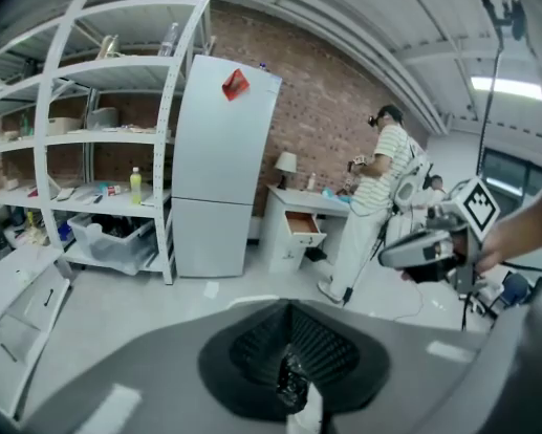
Q1. camera to point (385, 111) distance pls
A1. The camera depth at point (385, 111) is 0.88m.

Q2. the depth at point (159, 220)?
A2. Measured from the camera, point (159, 220) is 0.89m away.

Q3. What's the straight distance from point (239, 199) over to point (159, 220)?
A3. The direct distance between point (239, 199) and point (159, 220) works out to 0.52m.

Q4. In this image, is point (304, 91) over 0.8m away from the camera? (Y/N)
A4. Y

Q5. Is point (263, 243) more in the foreground than point (239, 199)? (Y/N)
A5. N

